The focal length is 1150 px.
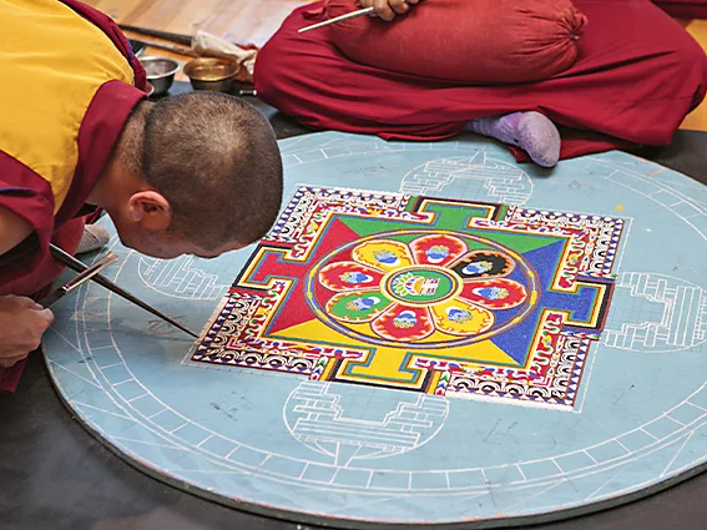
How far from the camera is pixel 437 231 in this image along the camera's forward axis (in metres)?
3.23

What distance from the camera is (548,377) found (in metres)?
2.63

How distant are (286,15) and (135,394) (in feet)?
9.04

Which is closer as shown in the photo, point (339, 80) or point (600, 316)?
point (600, 316)

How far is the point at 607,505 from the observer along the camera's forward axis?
7.55ft

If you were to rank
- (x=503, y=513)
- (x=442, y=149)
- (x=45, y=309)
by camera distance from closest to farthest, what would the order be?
(x=503, y=513), (x=45, y=309), (x=442, y=149)

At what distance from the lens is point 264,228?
2424 millimetres

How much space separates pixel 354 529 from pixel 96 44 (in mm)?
1201

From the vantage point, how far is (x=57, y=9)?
2665 mm

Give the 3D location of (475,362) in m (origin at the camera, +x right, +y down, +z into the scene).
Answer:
(0.29, 0.23, 2.69)

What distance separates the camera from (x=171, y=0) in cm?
524

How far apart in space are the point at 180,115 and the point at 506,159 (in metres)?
1.51

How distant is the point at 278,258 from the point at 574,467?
111 centimetres

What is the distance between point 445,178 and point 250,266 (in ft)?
2.40

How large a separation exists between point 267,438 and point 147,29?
281cm

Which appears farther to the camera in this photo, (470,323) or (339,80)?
(339,80)

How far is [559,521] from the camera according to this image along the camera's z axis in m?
2.29

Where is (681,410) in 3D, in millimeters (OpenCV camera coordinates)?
(720, 320, 2511)

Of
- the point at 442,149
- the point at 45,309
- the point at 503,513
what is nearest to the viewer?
the point at 503,513

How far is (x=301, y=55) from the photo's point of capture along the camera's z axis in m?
3.92

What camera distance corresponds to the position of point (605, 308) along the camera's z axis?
2870 millimetres

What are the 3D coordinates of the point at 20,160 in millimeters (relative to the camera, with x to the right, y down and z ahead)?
(-661, -208, 2300)

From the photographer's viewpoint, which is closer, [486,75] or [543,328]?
[543,328]
